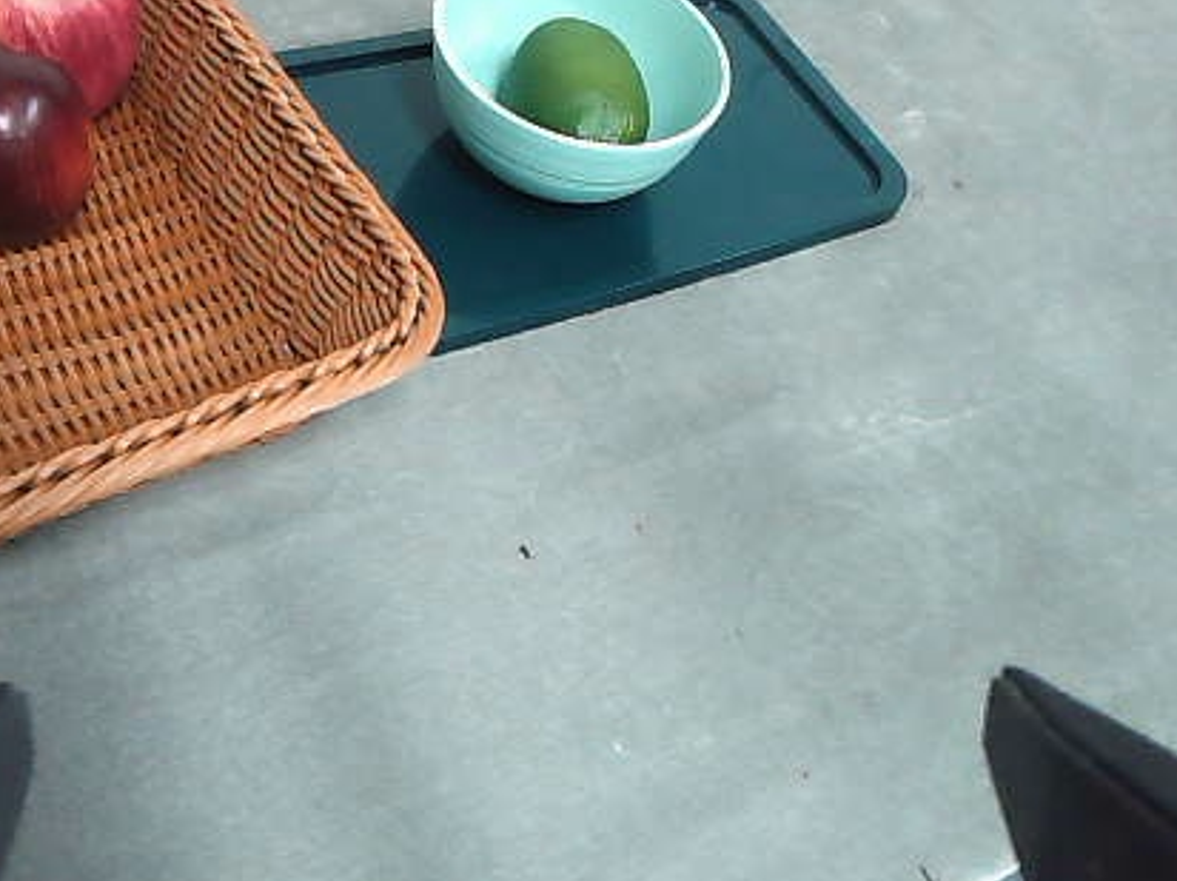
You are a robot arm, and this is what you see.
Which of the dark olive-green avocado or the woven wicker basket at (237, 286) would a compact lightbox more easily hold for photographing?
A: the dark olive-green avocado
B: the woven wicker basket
A: the dark olive-green avocado
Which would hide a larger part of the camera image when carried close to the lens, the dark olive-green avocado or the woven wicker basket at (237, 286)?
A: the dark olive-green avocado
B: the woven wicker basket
B: the woven wicker basket
